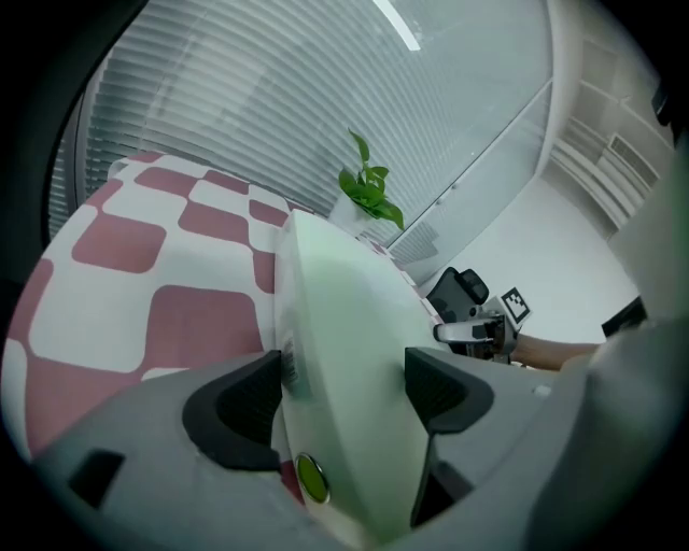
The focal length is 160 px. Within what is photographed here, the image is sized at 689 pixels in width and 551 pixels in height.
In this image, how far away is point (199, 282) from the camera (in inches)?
4.47

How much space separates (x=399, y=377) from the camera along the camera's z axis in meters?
0.112

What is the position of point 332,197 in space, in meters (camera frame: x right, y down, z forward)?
(-0.039, -0.230, 0.462)

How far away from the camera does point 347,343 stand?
0.108m

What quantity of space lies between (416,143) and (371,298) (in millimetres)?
544

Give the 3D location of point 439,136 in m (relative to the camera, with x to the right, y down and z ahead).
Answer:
(0.317, -0.462, 0.400)

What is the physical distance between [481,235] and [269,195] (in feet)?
6.176

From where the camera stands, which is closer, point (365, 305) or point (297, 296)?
point (297, 296)

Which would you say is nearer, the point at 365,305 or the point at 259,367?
the point at 259,367

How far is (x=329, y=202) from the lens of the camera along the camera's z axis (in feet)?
1.554

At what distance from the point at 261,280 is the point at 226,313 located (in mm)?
56

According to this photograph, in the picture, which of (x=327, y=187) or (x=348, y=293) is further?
(x=327, y=187)

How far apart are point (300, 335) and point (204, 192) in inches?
10.42

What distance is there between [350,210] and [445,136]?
477mm

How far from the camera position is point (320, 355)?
0.087 meters

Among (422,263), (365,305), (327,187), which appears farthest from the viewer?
(422,263)

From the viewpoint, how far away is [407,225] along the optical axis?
0.719 meters

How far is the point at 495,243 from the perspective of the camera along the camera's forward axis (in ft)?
4.199

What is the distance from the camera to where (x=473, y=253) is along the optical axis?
1.404 metres

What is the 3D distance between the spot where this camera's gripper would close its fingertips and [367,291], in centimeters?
4.9

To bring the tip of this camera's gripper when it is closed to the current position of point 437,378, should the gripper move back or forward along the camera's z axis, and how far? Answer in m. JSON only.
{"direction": "back", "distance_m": 0.055}

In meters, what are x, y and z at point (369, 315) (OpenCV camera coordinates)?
(0.018, 0.032, 0.119)

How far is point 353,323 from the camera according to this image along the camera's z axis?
0.117 m

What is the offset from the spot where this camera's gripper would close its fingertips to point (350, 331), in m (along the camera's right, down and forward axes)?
(-0.004, -0.011, 0.003)

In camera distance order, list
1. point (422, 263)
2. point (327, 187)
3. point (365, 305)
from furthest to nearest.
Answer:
point (422, 263) > point (327, 187) > point (365, 305)

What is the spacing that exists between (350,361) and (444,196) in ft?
2.713

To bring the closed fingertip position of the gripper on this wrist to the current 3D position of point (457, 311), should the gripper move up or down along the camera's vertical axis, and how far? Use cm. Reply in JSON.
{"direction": "down", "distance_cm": 28.4}
